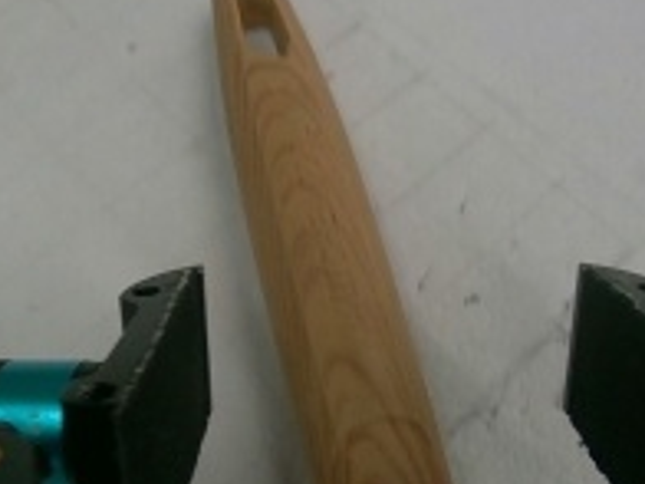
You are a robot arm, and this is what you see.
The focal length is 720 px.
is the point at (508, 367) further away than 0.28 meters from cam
No
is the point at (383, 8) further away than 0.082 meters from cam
Yes
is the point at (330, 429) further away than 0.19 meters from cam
No
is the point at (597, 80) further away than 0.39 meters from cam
No
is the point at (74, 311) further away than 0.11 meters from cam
Yes
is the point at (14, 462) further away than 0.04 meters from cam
Yes
